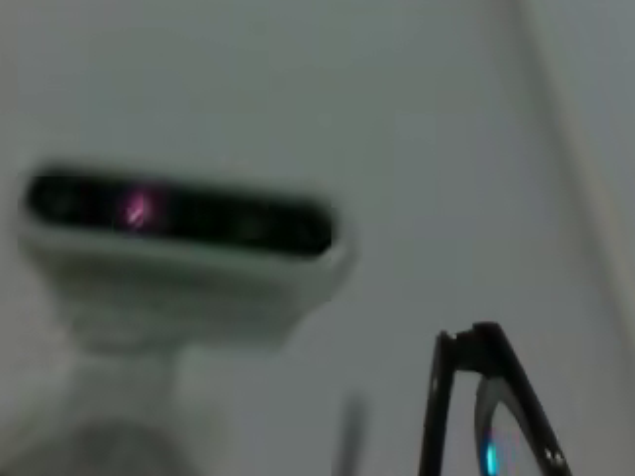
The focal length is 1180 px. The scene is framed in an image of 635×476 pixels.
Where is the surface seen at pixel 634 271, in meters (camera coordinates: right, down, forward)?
(0.191, 0.020, 0.727)

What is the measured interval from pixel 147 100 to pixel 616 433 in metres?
0.375

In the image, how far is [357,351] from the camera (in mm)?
757

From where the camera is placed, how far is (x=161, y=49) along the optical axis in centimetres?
73.3

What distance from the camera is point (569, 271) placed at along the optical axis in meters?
0.794

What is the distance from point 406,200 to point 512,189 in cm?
7.4

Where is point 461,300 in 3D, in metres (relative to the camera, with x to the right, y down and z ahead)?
(0.094, 0.041, 0.776)

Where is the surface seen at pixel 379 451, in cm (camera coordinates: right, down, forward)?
(3.9, 13.5, 75.6)

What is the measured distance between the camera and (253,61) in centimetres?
74.9

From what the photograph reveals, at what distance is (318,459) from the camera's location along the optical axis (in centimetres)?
74.6

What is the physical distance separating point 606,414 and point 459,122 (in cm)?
21.5

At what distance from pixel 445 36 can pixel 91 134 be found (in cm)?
24.3

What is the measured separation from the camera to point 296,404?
744 mm

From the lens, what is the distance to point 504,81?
79.3 cm

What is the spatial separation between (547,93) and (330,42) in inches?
5.64

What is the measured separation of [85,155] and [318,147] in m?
0.148

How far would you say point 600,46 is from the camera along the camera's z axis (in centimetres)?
70.0

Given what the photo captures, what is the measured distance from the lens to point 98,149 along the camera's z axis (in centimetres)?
72.0
